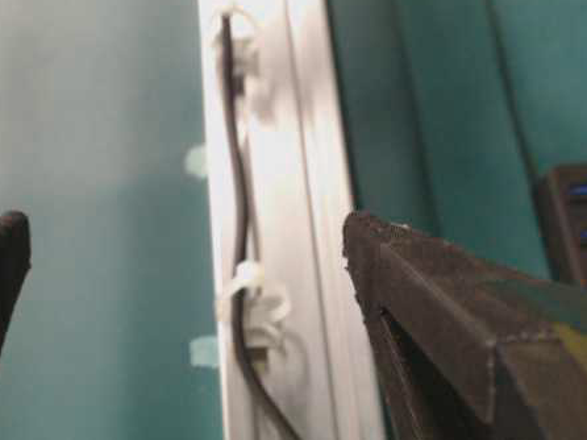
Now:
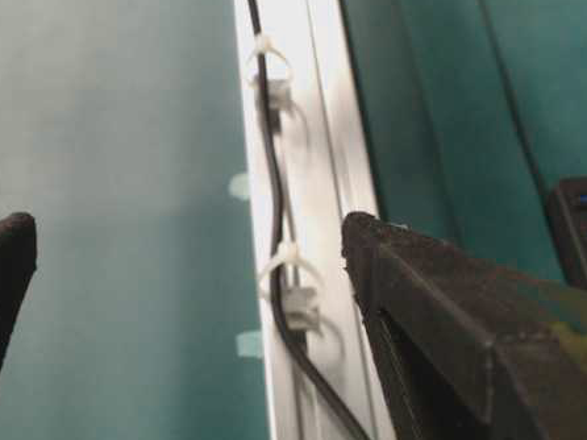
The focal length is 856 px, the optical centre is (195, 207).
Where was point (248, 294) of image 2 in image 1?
[204, 295]
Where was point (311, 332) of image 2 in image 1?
[273, 351]
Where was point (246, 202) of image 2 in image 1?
[204, 180]
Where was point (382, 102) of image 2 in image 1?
[359, 62]
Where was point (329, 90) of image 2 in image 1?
[301, 46]
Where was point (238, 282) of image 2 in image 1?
[193, 276]
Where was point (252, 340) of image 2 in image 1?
[207, 347]
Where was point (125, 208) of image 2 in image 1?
[66, 184]
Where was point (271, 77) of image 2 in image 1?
[237, 35]
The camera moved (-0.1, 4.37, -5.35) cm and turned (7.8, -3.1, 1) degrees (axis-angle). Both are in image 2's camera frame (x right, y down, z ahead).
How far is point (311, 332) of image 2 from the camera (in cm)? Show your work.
Same point in image 1: (273, 351)
Lens distortion: small
Corrected for the turn = (273, 351) rotated by (-7.8, 3.1, -1) degrees = (327, 474)
Parallax in y = 474 - 332 = 142 px
Pixels from centre = 474 - 207 = 267 px
Depth = (focal length * move down - pixels from centre * move ahead) / parallax = (856 * 4.37 - 267 * (-5.35)) / 142 = (3740.72 - (-1428.45)) / 142 = 5169.17 / 142 = 36.4 cm
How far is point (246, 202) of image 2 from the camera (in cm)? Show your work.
Same point in image 1: (204, 180)
Lens distortion: small
Corrected for the turn = (204, 180) rotated by (-7.8, 3.1, -1) degrees = (251, 296)
Parallax in y = 296 - 202 = 94 px
Pixels from centre = 296 - 207 = 89 px
Depth = (focal length * move down - pixels from centre * move ahead) / parallax = (856 * 4.37 - 89 * (-5.35)) / 94 = (3740.72 - (-476.15)) / 94 = 4216.87 / 94 = 44.9 cm
